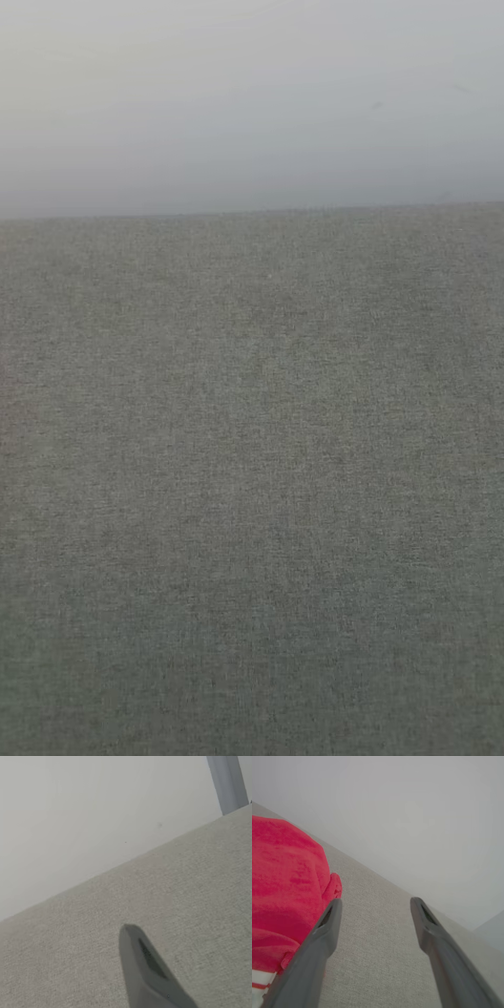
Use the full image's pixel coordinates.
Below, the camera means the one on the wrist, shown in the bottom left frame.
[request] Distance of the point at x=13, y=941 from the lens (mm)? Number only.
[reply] 368
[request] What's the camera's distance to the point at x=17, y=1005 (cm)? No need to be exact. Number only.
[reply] 29
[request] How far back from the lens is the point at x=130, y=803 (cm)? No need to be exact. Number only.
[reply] 56
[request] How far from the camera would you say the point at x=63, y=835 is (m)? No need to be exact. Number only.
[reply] 0.55
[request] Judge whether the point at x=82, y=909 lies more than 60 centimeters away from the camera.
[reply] no
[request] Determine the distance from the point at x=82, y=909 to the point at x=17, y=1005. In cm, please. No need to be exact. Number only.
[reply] 13
